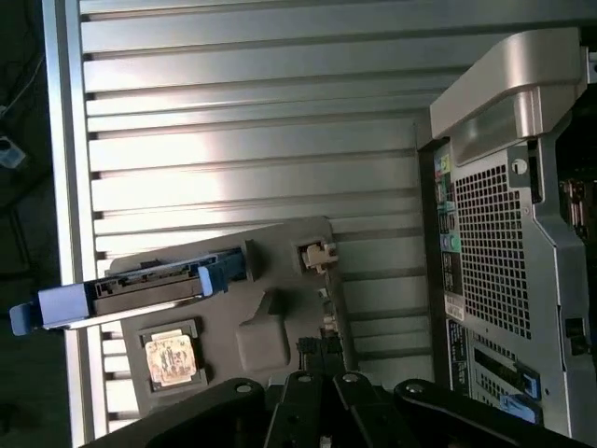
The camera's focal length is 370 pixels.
Which is more close to camera, the square processor at (171, 357) or the holder at (270, 328)? Answer in a sentence.
=> For the square processor at (171, 357) versus the holder at (270, 328), closer to the camera is the holder.
Which is more close to camera, the surface at (293, 81) or the surface at (588, 350)? Answer in a sentence.
=> For the surface at (293, 81) versus the surface at (588, 350), closer to the camera is the surface at (588, 350).
Which is more close to camera, the surface at (56, 72) or the surface at (494, 293)? Answer in a sentence.
=> For the surface at (56, 72) versus the surface at (494, 293), closer to the camera is the surface at (494, 293).
depth of the surface at (112, 56)
No need to be exact. Answer in a sentence.
=> The distance between the lens and the surface at (112, 56) is 15 inches.
Estimate the distance from the camera to the surface at (294, 280). No need to be exact. Answer in a sentence.
=> The depth of the surface at (294, 280) is 14 inches.
